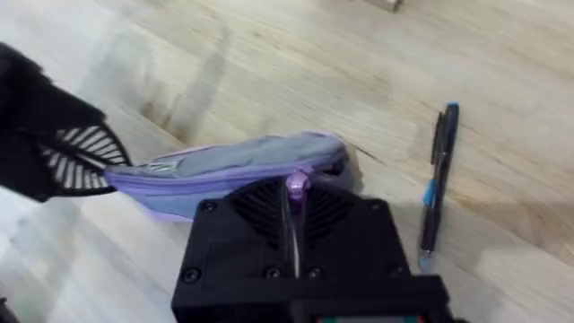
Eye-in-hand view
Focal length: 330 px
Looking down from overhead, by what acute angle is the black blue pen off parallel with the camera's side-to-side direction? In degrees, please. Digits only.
77
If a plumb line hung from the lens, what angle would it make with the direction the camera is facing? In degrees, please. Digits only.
20
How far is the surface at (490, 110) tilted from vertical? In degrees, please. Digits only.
90
